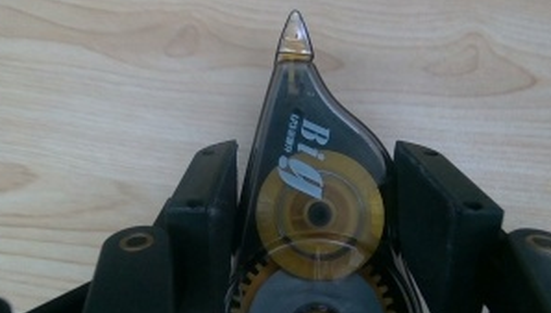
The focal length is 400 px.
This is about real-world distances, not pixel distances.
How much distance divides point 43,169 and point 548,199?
16.2 cm

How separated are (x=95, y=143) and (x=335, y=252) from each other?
9.4 cm

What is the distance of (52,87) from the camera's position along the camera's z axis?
0.143m

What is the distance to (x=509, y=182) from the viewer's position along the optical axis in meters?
0.126

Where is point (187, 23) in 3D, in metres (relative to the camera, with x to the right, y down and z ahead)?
(-0.033, -0.050, 0.150)

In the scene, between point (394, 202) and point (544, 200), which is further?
point (544, 200)

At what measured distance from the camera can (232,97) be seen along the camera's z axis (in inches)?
5.49

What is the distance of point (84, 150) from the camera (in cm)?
13.4

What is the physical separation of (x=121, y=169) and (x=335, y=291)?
0.279ft

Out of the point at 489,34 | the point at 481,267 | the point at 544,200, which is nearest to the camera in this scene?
the point at 481,267

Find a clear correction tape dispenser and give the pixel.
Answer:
(313, 213)

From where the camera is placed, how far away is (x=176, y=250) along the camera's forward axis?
7.3 centimetres

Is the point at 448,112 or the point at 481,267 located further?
the point at 448,112

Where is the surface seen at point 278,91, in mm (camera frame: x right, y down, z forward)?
(1, -15, 91)

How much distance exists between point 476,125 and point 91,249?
130 millimetres

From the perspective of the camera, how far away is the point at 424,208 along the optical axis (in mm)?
81

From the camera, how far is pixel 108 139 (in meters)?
0.135

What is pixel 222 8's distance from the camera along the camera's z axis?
0.499 feet
